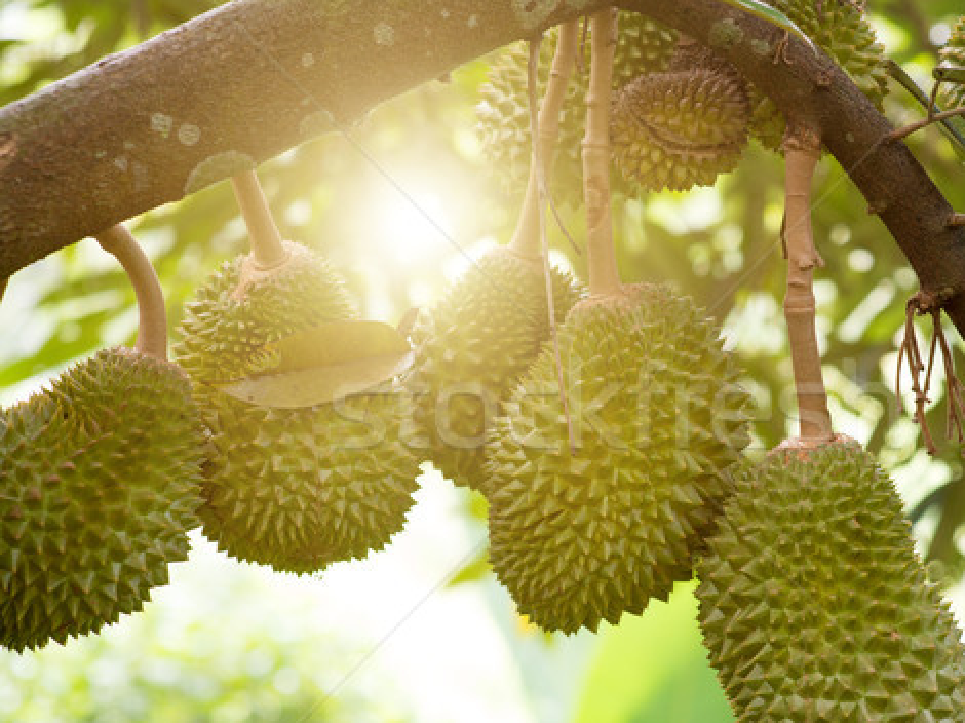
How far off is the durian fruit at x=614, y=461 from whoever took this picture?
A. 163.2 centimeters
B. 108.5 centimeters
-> B. 108.5 centimeters
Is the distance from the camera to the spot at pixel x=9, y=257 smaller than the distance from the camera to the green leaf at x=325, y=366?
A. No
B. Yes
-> B. Yes
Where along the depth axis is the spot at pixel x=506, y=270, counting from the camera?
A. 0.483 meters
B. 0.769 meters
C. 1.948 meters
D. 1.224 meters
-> D. 1.224 meters
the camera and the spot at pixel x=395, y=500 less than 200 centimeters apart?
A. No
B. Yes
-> B. Yes
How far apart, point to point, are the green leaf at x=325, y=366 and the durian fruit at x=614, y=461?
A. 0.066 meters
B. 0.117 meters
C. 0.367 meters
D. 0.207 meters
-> D. 0.207 meters
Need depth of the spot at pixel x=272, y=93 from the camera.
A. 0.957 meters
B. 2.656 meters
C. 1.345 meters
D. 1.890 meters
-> A. 0.957 meters
